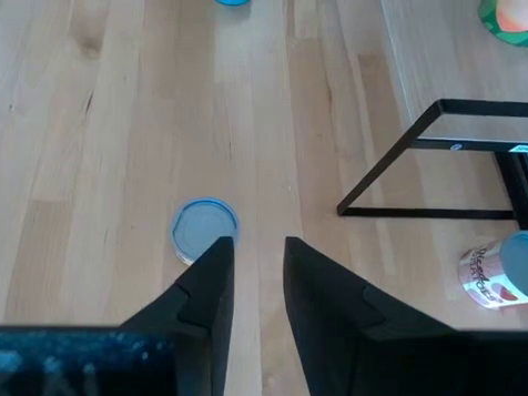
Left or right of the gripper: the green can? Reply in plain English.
From the hand's current position, the green can is to the right.
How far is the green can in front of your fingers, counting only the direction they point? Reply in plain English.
The remaining forward travel before the fingers are even with the green can is 22.3 cm.
